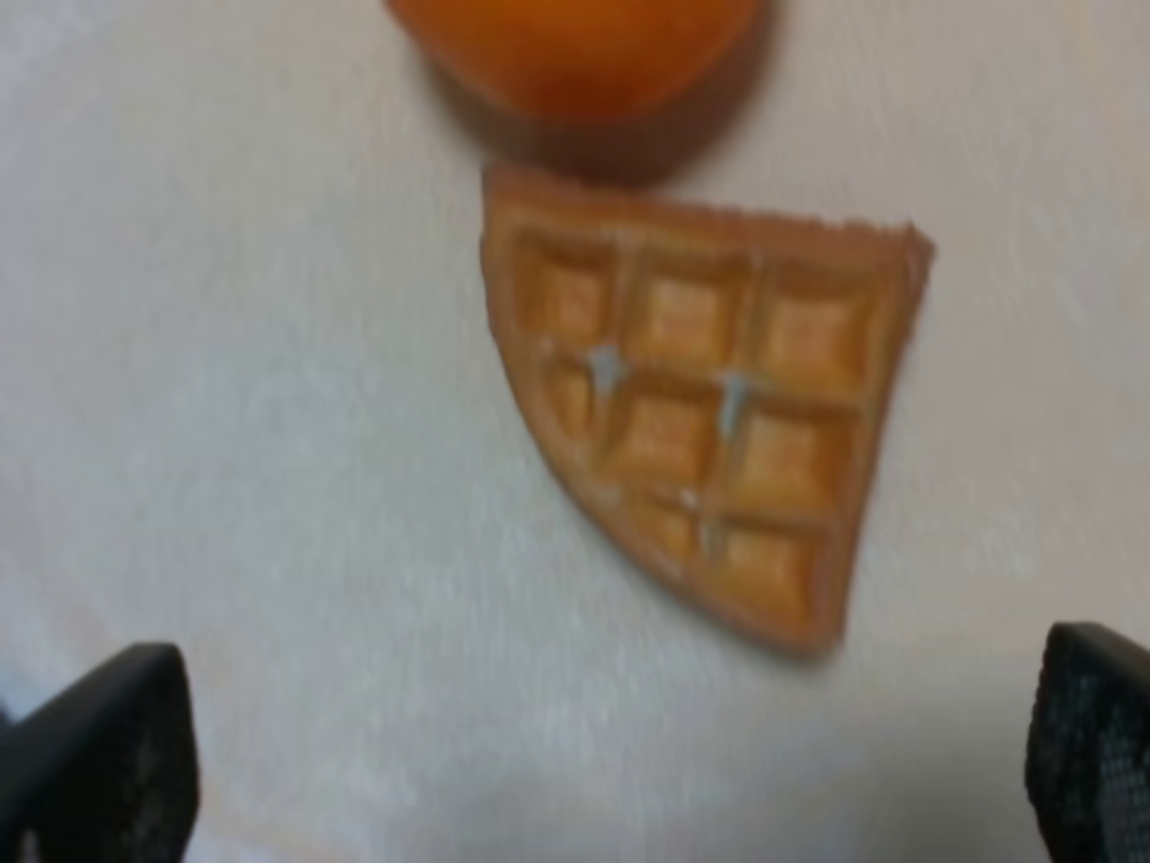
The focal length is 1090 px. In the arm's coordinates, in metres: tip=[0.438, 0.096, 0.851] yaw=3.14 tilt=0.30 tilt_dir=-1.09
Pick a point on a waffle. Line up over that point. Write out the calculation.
Waffle: pixel (710, 441)
Spot straight below the gripper: (640, 540)
Offset right in the picture: about 0.012 m
Offset up in the picture: about 0.018 m
Picture right, in the arm's axes = (cos(yaw), sin(yaw)) = (cos(3.14), sin(3.14)) = (-1.000, 0.002)
Picture up, in the arm's axes = (-sin(yaw), cos(yaw)) = (-0.002, -1.000)
Move = offset right * picture right + offset up * picture up = 0.012 * (-1.000, 0.002) + 0.018 * (-0.002, -1.000) = (-0.012, -0.018) m
Goal = tip + move = (0.438, 0.096) + (-0.012, -0.018) = (0.426, 0.078) m
Length of the move = sqrt((-0.012)^2 + (-0.018)^2) = 0.022 m
Lined up to begin with (within 0.02 m)? 0.022 >= 0.02, so no
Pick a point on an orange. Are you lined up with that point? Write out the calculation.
Orange: pixel (575, 36)
Spot straight below the gripper: (640, 540)
Offset right in the picture: about -0.010 m
Offset up in the picture: about 0.083 m
Picture right, in the arm's axes = (cos(yaw), sin(yaw)) = (cos(3.14), sin(3.14)) = (-1.000, 0.002)
Picture up, in the arm's axes = (-sin(yaw), cos(yaw)) = (-0.002, -1.000)
Move = offset right * picture right + offset up * picture up = -0.010 * (-1.000, 0.002) + 0.083 * (-0.002, -1.000) = (0.010, -0.083) m
Goal = tip + move = (0.438, 0.096) + (0.010, -0.083) = (0.448, 0.013) m
Length of the move = sqrt(0.010^2 + (-0.083)^2) = 0.084 m
Lined up (within 0.02 m)? 0.084 >= 0.02, so no
